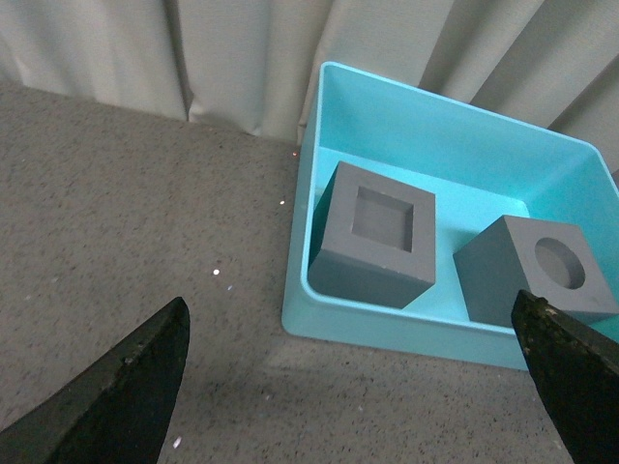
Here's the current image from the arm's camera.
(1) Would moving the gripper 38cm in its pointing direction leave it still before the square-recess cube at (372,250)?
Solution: no
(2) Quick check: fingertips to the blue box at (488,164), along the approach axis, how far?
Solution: The blue box at (488,164) is 35cm ahead.
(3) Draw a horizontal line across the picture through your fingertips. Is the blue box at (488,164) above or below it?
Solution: In the picture, the blue box at (488,164) is above the fingertips.
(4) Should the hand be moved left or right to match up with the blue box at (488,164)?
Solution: Right, as far as I can tell.
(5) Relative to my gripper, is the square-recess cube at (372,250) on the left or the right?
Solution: Right, judging by the image.
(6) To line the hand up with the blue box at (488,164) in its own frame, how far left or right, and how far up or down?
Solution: Move the gripper 20cm right and 8cm down.
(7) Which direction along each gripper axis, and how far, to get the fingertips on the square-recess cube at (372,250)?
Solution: It's 4cm right, 8cm down and 16cm forward.
